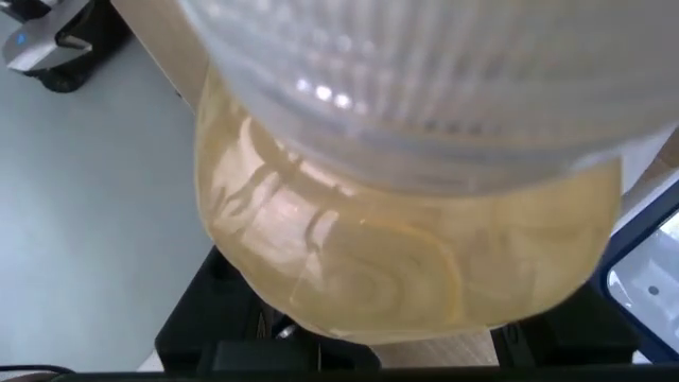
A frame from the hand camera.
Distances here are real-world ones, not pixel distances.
Distance between point 135,17 and point 148,32 please
Roughly is fine.
0.03 m
How far is point 148,32 from me, looking through this camera? Roughly is fine.
0.38 m
So which is further, point 89,42 or point 135,17?
Point 89,42
